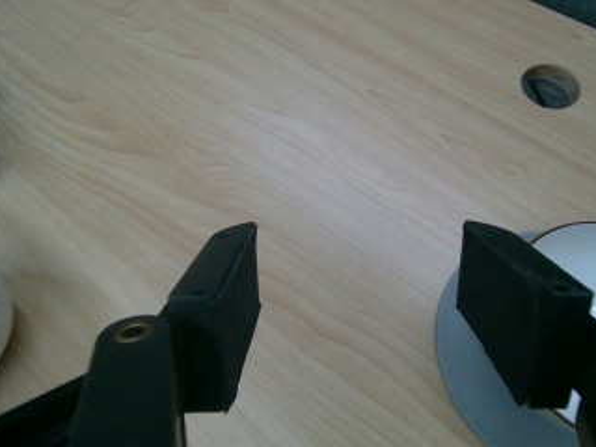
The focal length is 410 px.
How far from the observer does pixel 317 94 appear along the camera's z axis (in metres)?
0.36

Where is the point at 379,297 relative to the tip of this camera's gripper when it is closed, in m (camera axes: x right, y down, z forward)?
(0.041, 0.046, 0.171)

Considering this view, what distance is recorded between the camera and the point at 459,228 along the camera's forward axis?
296 millimetres

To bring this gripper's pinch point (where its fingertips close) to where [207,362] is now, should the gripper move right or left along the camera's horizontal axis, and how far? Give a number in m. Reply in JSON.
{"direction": "left", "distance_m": 0.032}

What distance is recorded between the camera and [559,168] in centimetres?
30.4

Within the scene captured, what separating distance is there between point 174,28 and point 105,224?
0.21 meters

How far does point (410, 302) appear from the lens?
27.9 cm

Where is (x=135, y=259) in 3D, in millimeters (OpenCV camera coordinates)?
(-123, 28, 316)

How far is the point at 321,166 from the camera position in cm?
33.0

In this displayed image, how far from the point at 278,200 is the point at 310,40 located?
17.1 cm

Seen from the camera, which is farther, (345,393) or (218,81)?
(218,81)

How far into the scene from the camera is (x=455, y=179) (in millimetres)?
311

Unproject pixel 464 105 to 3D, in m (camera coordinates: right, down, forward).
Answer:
(0.143, -0.101, 0.337)

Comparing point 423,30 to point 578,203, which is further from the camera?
point 423,30

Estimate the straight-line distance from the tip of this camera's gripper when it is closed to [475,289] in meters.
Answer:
0.03

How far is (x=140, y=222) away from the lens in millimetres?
328

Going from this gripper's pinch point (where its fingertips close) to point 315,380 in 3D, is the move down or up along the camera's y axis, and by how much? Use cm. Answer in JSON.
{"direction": "down", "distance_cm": 9.7}

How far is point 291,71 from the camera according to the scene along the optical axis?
37.2 cm

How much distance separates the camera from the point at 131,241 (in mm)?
323

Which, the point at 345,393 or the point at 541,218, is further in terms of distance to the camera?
the point at 541,218

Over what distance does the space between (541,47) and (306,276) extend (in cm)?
29.8

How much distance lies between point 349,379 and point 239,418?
7.5 centimetres

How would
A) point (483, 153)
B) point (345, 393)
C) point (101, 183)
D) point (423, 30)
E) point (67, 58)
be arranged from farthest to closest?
point (67, 58)
point (423, 30)
point (101, 183)
point (483, 153)
point (345, 393)

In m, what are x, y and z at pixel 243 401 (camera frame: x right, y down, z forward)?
(-0.035, 0.116, 0.267)

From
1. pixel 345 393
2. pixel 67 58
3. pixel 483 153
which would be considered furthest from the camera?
pixel 67 58

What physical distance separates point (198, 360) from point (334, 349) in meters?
0.21

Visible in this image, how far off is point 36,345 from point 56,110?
0.693 ft
